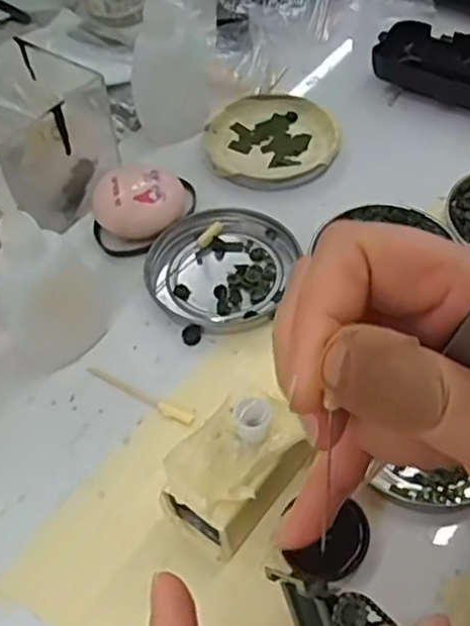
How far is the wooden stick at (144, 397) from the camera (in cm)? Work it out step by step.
Endpoints: (88, 372), (193, 422)
Actual size ≈ 5.3 cm
Size in pixels = sqrt((193 - 88)^2 + (422 - 372)^2) = 116 px
Focal length ≈ 700 px
Depth = focal length * actual size / size in pixels = 700 * 5.3 / 116 = 32.0 cm
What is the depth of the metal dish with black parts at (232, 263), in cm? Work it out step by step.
Endpoints: (146, 256), (300, 256)
Actual size ≈ 8.1 cm
Size in pixels = 300 - 146 = 154 px
Depth = focal length * actual size / size in pixels = 700 * 8.1 / 154 = 36.8 cm
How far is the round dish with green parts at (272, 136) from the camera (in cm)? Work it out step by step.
Endpoints: (203, 141), (340, 141)
Actual size ≈ 8.4 cm
Size in pixels = 340 - 203 = 137 px
Depth = focal length * actual size / size in pixels = 700 * 8.4 / 137 = 42.9 cm
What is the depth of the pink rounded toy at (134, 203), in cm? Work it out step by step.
Endpoints: (91, 202), (188, 202)
Actual size ≈ 5.3 cm
Size in pixels = 188 - 91 = 97 px
Depth = focal length * actual size / size in pixels = 700 * 5.3 / 97 = 38.2 cm
